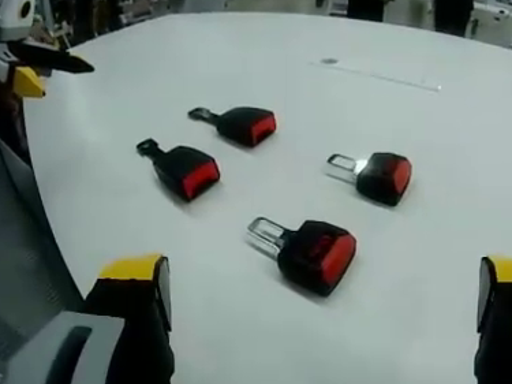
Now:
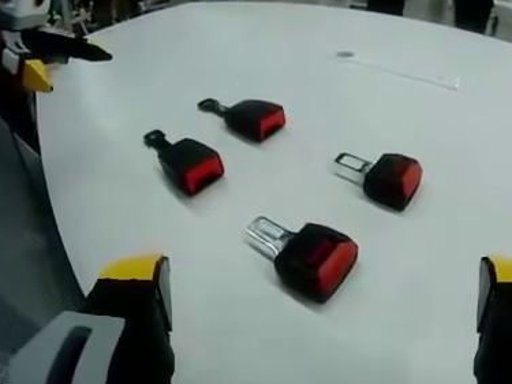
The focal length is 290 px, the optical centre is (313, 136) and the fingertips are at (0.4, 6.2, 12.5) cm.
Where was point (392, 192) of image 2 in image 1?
[385, 188]
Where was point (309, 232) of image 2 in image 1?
[309, 229]
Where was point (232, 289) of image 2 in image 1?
[236, 287]
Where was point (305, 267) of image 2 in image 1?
[308, 262]
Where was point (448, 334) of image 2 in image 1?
[447, 329]
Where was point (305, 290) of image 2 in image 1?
[308, 284]
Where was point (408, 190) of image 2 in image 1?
[400, 186]
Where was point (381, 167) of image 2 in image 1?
[372, 166]
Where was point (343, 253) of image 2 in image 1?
[343, 246]
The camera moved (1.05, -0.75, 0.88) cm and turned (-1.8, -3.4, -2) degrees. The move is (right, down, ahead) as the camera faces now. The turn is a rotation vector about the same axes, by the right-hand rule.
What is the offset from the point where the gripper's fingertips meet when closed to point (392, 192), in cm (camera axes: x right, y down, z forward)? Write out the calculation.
In image 1: (385, 188)
Lens distortion: small
Without the rotation = (385, 188) rotated by (1.8, 3.4, 2) degrees = (401, 182)
Shift in y = 182 - 192 = -10 px
Pixels from centre = 182 - 136 = 46 px
Depth = (focal length * move down - pixels from centre * move ahead) / shift = (290 * (-0.75) - 46 * 0.88) / (-10) = (-217.5 - 40.48) / (-10) = -257.98 / (-10) = 25.8 cm
Right of the camera ≈ 7.3 cm
Down from the camera ≈ 5.1 cm
From the fingertips = (right, down, depth) - fingertips = (7.3, 5.1, 25.8) - (0.4, 6.2, 12.5) = (6.9, -1.1, 13.3) cm
Between the fingers? no
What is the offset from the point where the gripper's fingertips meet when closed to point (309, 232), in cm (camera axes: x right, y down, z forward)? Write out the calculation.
In image 1: (309, 229)
Lens distortion: small
Without the rotation = (309, 229) rotated by (1.8, 3.4, 2) degrees = (323, 219)
Shift in x = 323 - 309 = 14 px
Pixels from centre = 323 - 313 = 10 px
Depth = (focal length * move right - pixels from centre * move ahead) / shift = (290 * 1.05 - 10 * 0.88) / 14 = (304.5 - 8.8) / 14 = 295.7 / 14 = 21.1 cm
Right of the camera ≈ -0.3 cm
Down from the camera ≈ 7.3 cm
From the fingertips = (right, down, depth) - fingertips = (-0.3, 7.3, 21.1) - (0.4, 6.2, 12.5) = (-0.7, 1.1, 8.6) cm
Between the fingers? no
